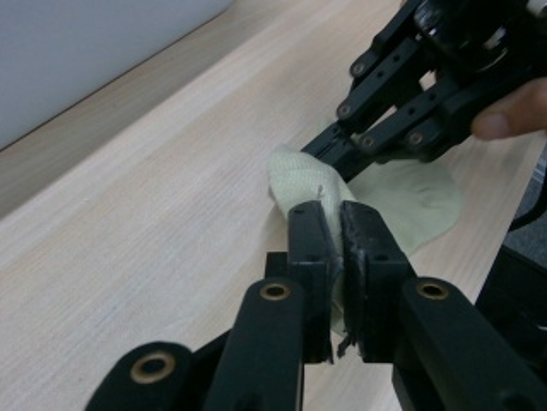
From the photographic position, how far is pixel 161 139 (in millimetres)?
216

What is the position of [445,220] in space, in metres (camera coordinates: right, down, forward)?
(0.104, 0.009, 0.216)

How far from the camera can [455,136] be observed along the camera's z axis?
0.510 ft

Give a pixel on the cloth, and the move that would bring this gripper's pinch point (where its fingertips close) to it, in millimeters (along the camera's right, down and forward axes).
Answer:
(417, 194), offset (70, -14, 109)

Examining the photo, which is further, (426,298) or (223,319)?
(223,319)

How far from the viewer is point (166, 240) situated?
189 mm

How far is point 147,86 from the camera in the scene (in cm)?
23.3

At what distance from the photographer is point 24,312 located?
0.166m

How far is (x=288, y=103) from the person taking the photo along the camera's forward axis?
0.242 m

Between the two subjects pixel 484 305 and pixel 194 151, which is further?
pixel 484 305

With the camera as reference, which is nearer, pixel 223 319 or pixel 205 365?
pixel 205 365

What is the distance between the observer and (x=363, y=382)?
0.552 ft

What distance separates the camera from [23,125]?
0.196m

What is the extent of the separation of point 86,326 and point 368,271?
0.141m

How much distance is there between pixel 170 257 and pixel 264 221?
5.1cm

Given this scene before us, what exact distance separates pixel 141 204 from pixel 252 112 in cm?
8.8

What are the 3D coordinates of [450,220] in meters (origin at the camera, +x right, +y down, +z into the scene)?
(0.107, 0.009, 0.216)

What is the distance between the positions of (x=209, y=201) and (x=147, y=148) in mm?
47
